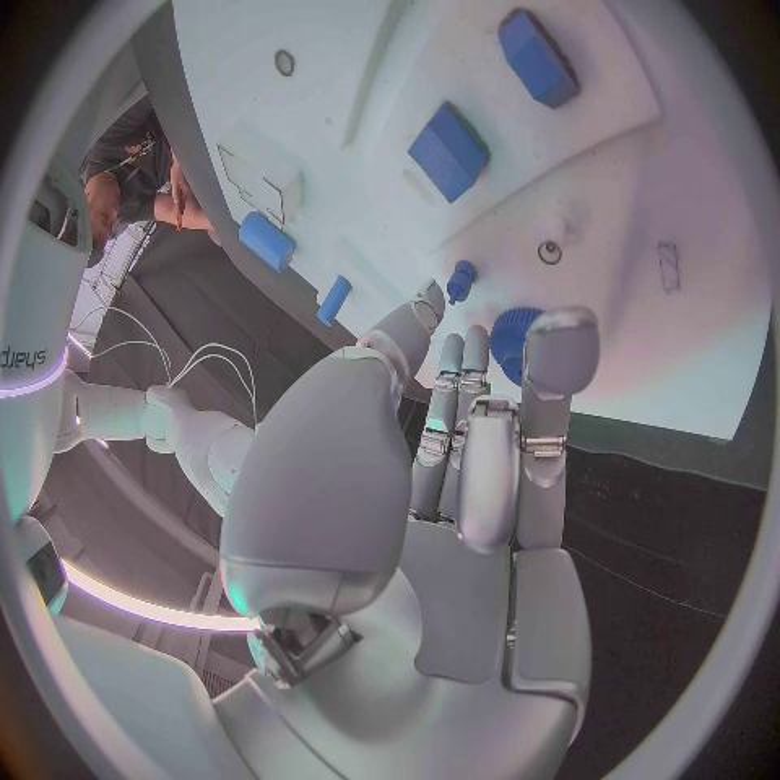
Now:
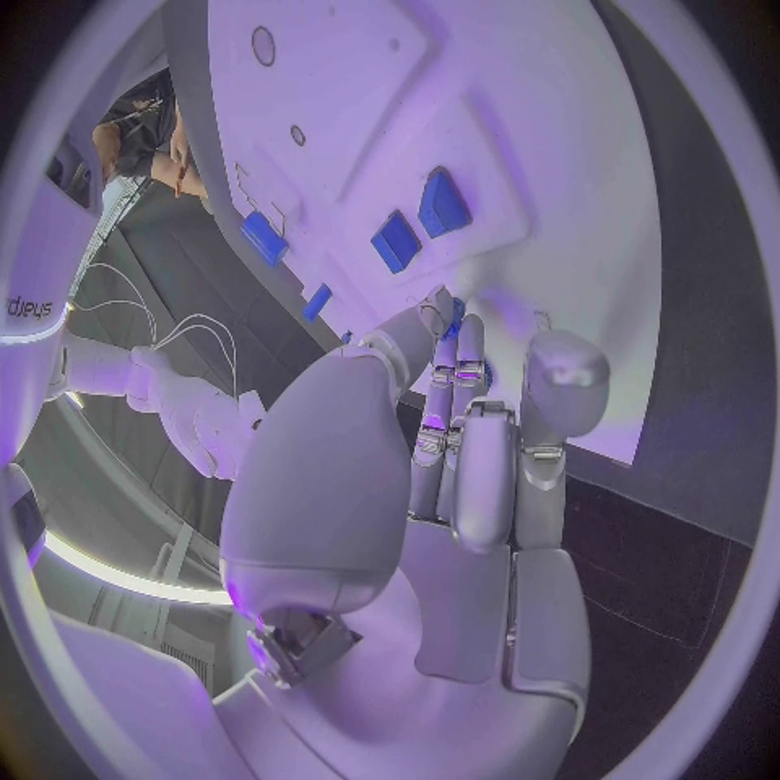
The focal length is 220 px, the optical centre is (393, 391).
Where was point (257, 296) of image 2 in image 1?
[276, 321]
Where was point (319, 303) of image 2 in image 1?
[335, 302]
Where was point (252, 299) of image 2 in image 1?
[271, 325]
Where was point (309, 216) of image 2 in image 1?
[313, 189]
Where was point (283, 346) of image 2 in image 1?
[307, 367]
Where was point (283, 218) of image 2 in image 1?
[280, 196]
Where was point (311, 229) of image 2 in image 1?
[317, 207]
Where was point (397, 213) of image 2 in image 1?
[447, 106]
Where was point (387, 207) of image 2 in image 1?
[428, 105]
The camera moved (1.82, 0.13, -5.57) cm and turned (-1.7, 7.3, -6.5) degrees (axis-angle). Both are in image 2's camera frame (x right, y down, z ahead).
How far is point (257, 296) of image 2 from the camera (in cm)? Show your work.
Same point in image 1: (276, 321)
Lens distortion: too large to triangulate
Depth ≈ 110.7 cm
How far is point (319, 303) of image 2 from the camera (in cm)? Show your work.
Same point in image 1: (335, 302)
Lens distortion: too large to triangulate
Depth ≈ 24.0 cm
